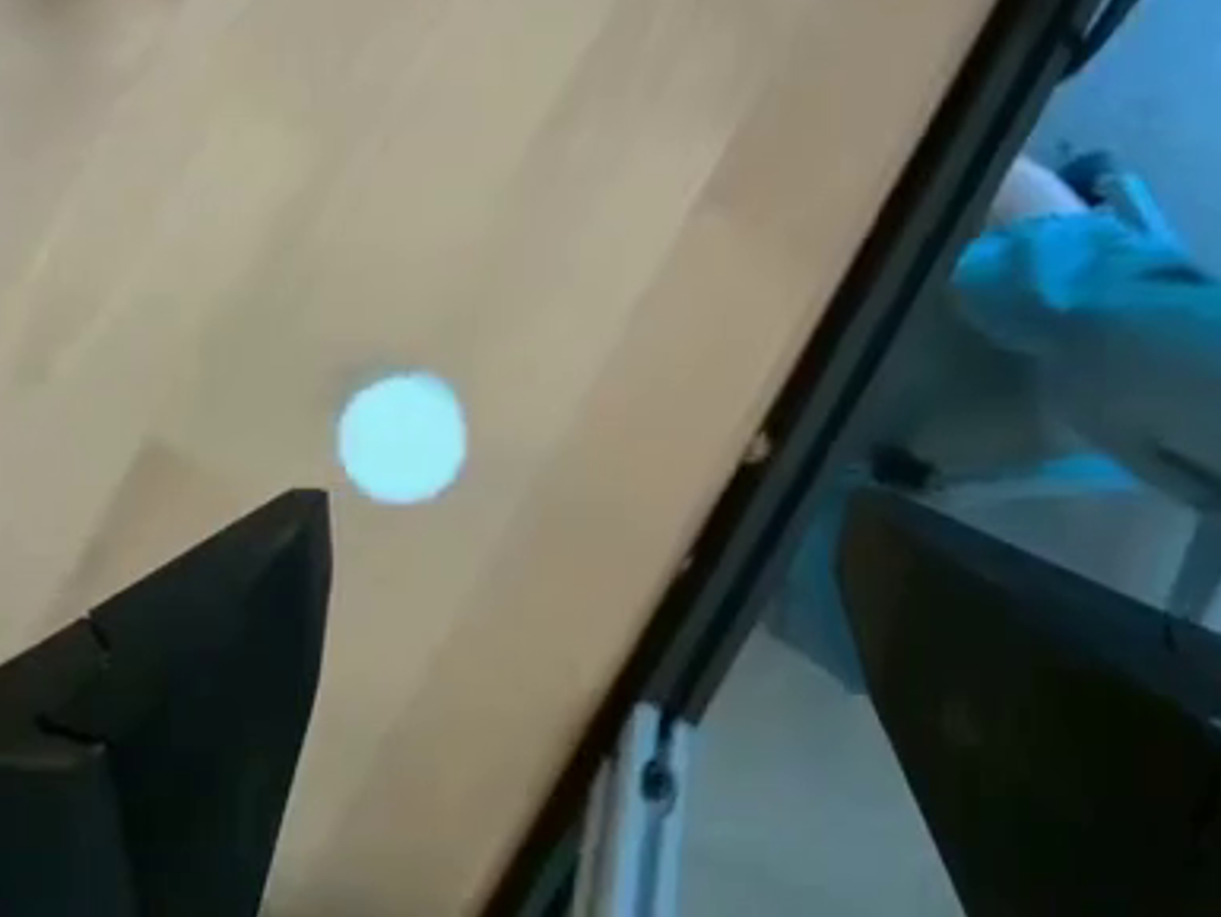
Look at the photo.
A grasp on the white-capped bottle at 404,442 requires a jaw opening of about 2.6 cm.
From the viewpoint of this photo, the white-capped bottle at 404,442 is 21.1 cm away.
